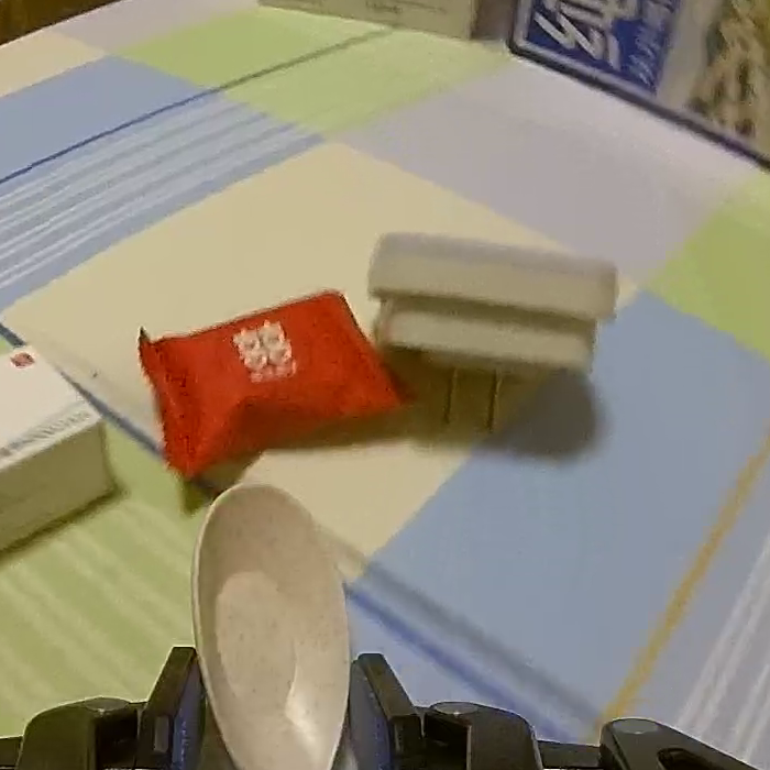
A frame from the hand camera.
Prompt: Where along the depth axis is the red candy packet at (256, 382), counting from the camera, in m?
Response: 0.210 meters or so.

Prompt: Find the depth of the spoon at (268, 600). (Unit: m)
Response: It's roughly 0.149 meters from the lens.

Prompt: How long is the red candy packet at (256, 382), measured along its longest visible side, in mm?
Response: My estimate is 60 millimeters.

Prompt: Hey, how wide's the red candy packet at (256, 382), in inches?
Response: I'd say 1.4 inches.

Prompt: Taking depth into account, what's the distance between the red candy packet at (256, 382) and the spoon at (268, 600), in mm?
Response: 77 millimeters

